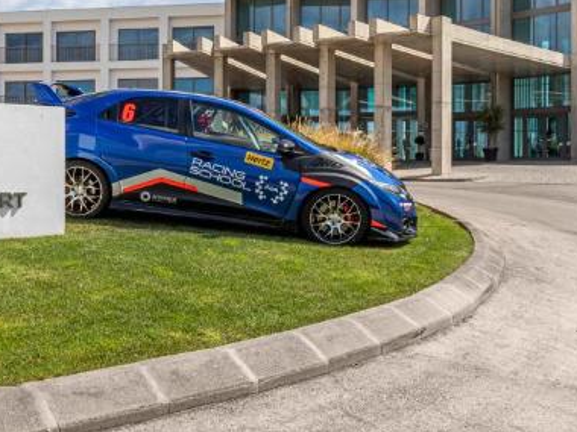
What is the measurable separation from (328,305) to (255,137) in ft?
11.8

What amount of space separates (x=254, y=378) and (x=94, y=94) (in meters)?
5.66

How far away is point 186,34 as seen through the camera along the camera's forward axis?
46.6 m

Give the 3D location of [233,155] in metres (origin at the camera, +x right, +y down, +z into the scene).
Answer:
(-0.71, -0.76, 8.34)

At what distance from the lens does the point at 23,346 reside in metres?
3.90

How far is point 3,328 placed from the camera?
13.7 ft

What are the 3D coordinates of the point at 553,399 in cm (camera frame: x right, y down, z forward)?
(144, 100, 403)

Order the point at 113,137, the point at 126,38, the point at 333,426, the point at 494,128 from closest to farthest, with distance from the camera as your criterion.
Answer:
the point at 333,426 → the point at 113,137 → the point at 494,128 → the point at 126,38

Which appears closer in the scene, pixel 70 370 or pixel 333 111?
pixel 70 370

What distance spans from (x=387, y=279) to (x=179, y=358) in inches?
114

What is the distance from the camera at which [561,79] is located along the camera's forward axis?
34.8m

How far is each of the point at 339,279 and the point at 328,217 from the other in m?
2.14

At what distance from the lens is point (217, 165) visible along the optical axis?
834cm

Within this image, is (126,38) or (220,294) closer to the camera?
(220,294)

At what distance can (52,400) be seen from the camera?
3.30 meters

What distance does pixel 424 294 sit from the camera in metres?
5.90

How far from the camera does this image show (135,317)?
4.64 metres

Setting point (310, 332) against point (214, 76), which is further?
point (214, 76)

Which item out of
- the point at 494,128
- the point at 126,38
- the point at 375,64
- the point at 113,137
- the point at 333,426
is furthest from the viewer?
the point at 126,38

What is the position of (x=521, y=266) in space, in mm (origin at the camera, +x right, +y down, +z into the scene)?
(2598, 540, 8136)

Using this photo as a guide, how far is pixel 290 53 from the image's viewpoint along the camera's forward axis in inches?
1127

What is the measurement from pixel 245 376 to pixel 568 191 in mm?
16736

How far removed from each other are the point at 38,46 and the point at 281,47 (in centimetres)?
2722
